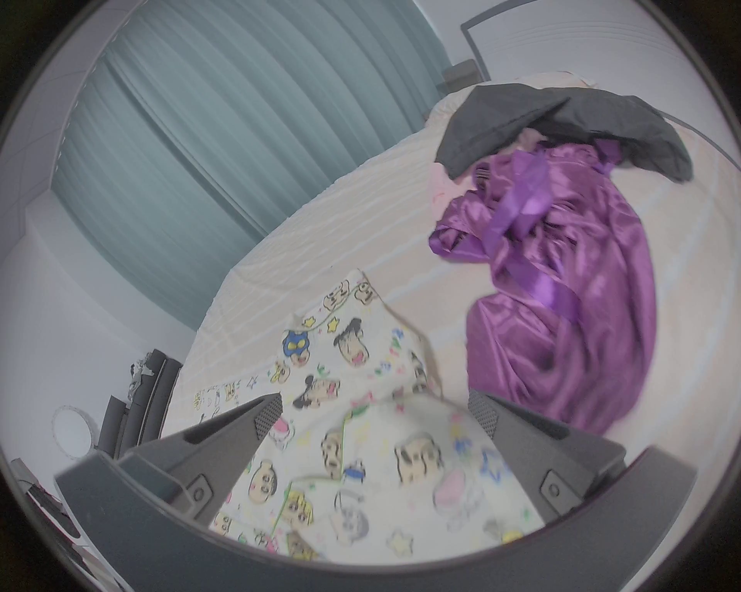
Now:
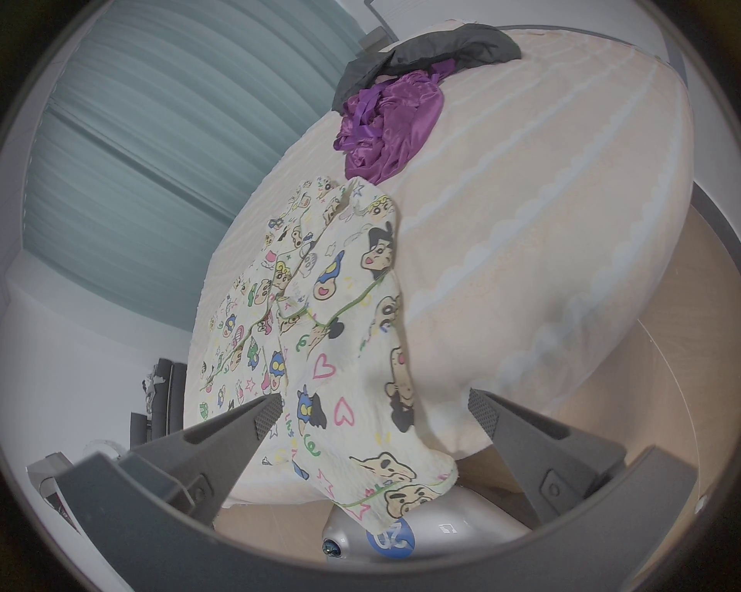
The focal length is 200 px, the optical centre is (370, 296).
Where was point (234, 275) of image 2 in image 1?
[231, 353]
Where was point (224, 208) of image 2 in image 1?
[255, 220]
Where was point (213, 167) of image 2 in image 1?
[252, 173]
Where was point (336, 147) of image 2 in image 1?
[433, 243]
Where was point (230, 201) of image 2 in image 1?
[263, 214]
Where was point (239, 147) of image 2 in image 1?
[286, 158]
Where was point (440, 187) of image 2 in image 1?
out of view
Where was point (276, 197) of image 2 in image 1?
[308, 257]
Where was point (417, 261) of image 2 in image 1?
out of view
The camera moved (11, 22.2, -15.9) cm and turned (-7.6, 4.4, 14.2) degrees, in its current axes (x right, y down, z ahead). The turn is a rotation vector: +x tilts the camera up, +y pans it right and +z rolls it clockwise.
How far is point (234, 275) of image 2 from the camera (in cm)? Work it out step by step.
In image 1: (231, 353)
Lens distortion: too large to triangulate
Estimated depth: about 54.7 cm
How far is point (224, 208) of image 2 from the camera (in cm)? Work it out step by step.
In image 1: (255, 220)
Lens distortion: too large to triangulate
Estimated depth: about 128.3 cm
